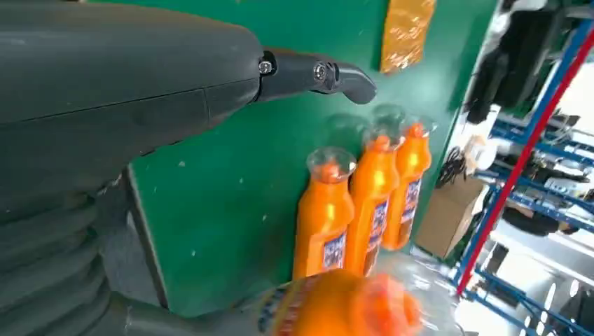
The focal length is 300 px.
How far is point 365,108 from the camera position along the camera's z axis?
0.46 metres

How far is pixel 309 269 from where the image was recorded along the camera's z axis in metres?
0.42

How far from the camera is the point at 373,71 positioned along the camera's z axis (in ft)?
1.43
